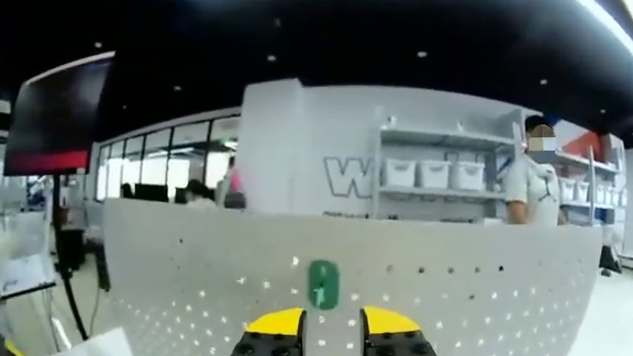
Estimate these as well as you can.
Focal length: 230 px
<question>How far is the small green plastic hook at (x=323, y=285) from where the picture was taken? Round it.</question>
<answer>7 in</answer>
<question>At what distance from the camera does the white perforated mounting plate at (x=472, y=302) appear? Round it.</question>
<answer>6 in</answer>
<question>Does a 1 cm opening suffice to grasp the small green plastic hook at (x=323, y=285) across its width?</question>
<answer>No</answer>
